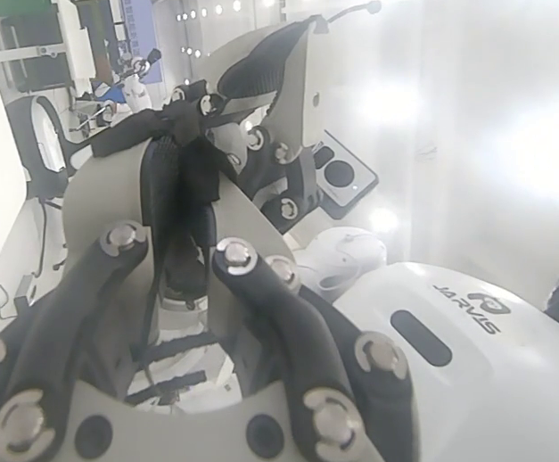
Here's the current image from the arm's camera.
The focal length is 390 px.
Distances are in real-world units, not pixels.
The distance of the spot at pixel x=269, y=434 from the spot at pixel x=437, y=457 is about 37.7 centimetres.
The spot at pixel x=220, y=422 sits 7.0 centimetres from the camera.
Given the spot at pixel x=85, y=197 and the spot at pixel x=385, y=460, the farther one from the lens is the spot at pixel x=85, y=197.
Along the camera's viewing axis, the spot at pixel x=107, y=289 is 8.3 centimetres out.
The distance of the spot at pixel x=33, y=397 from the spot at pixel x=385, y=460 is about 5.6 centimetres.
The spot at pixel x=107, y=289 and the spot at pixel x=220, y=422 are 3.4 centimetres apart.
